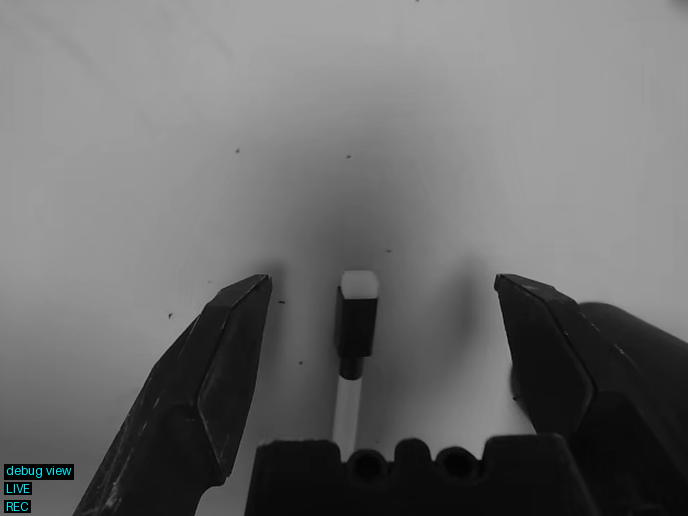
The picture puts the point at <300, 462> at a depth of 2.4 in.
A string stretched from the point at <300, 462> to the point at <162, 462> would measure 1.0 in.
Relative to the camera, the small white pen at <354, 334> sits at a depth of 5.9 in.
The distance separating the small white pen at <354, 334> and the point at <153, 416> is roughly 3.4 in.
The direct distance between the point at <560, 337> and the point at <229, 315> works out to 2.8 in.
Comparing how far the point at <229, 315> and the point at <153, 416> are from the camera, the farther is the point at <229, 315>.
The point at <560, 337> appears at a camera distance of 3.6 in.
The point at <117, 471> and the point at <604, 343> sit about 3.6 in from each other.
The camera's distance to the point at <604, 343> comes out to 3.4 in.
